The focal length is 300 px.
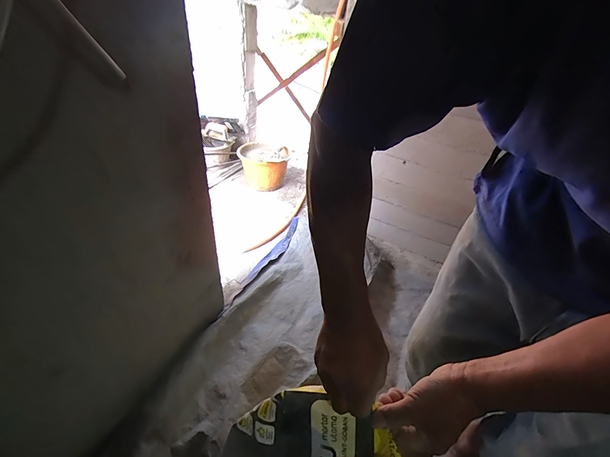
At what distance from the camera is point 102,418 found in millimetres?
663

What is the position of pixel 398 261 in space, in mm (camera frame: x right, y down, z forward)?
(415, 146, 1350)

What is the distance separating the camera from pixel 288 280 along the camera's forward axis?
117.4 cm

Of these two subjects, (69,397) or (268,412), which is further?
(69,397)

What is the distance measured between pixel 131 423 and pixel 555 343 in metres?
0.805

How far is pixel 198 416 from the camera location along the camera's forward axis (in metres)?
0.775

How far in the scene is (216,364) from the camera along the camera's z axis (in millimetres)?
868

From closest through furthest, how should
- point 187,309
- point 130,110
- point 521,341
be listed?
point 521,341
point 130,110
point 187,309

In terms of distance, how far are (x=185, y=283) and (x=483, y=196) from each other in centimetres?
69.8

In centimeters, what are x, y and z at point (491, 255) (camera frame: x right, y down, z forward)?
(26.9, 3.9, 43.8)

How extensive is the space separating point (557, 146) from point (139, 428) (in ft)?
2.914

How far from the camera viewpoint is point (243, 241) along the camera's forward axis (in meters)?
1.340

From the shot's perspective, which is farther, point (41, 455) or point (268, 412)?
point (41, 455)

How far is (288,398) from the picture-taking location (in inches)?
15.44

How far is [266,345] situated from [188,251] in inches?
15.46

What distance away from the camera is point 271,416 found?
0.404 meters

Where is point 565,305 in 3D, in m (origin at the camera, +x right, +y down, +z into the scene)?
(0.324, 0.096, 0.379)

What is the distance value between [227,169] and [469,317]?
5.033 feet

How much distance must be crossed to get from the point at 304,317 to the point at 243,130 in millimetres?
1235

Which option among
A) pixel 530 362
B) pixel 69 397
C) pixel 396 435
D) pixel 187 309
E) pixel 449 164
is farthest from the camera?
pixel 449 164

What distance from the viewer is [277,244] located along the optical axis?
4.310 ft

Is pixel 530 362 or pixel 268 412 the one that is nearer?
pixel 530 362

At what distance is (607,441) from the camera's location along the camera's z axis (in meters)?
0.330
